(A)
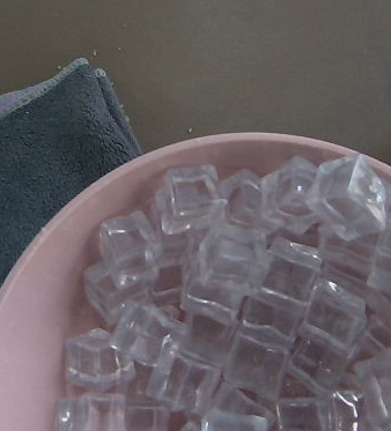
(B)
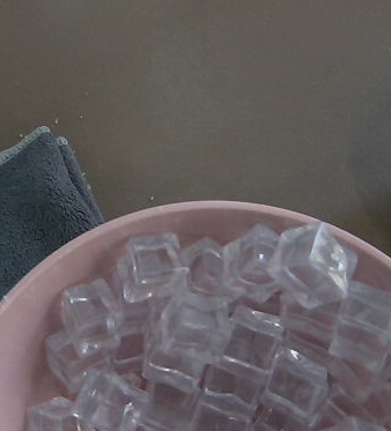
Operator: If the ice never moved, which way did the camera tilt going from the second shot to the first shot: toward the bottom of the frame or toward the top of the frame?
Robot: Toward the bottom of the frame
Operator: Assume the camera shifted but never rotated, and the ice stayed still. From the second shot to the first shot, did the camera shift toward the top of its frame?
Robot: No
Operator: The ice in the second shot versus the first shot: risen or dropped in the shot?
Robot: Dropped
